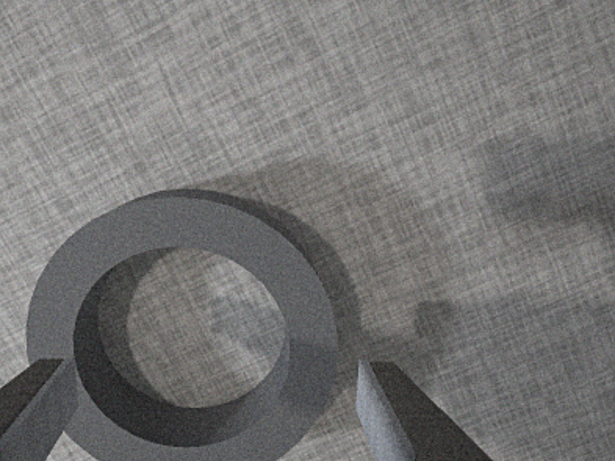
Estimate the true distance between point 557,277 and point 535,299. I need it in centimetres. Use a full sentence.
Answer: Point 557,277 and point 535,299 sit about 1.1 centimetres from each other.
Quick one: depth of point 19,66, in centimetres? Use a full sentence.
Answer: The distance from the camera to point 19,66 is 14.5 centimetres.
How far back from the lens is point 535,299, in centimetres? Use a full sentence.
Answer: Seen from the camera, point 535,299 lies at a depth of 18.6 centimetres.
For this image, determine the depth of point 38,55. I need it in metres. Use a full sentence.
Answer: Point 38,55 has a depth from the camera of 0.145 metres.
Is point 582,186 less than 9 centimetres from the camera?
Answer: nope
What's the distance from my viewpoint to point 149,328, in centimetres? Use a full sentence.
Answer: Point 149,328 lies at roughly 17.1 centimetres from the camera.
